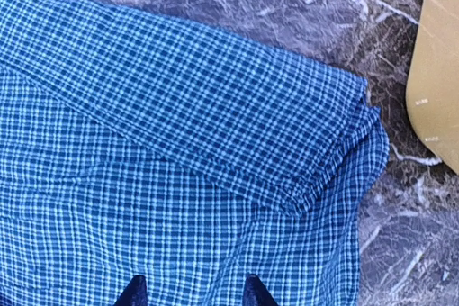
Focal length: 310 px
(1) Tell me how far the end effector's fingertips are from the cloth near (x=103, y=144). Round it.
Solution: 11 centimetres
